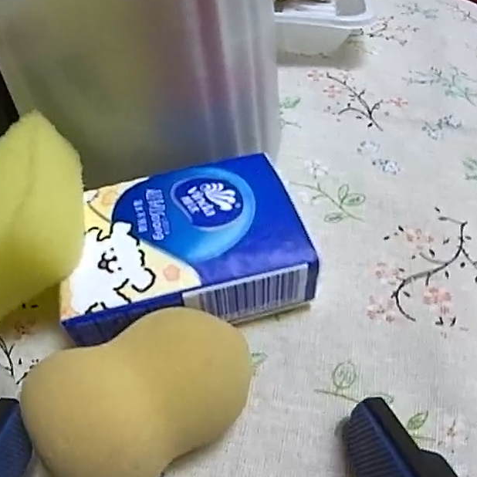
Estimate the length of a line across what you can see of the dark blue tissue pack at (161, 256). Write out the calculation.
Actual span ≈ 6.7 cm
Edge pixels: (70, 276), (303, 225)
Span in the image = √((303 - 70)² + (276 - 225)²) = 239 px
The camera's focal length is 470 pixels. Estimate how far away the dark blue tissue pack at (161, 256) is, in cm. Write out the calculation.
Depth = focal length · actual span / span in the image = 470 · 6.7 / 239 = 13.2 cm
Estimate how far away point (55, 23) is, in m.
0.131
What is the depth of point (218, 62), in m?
0.135
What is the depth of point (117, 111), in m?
0.151
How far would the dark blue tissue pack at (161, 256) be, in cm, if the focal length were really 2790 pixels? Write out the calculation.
Depth = focal length · actual span / span in the image = 2790 · 6.7 / 239 = 78.2 cm
